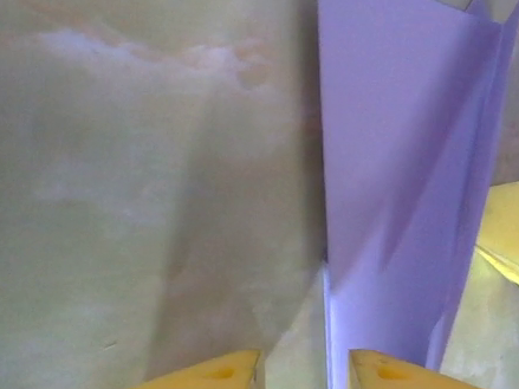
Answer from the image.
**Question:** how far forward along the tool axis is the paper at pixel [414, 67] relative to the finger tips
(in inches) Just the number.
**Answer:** 1.9

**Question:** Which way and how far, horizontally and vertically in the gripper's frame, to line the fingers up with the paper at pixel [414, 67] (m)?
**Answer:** right 0.026; up 0.044

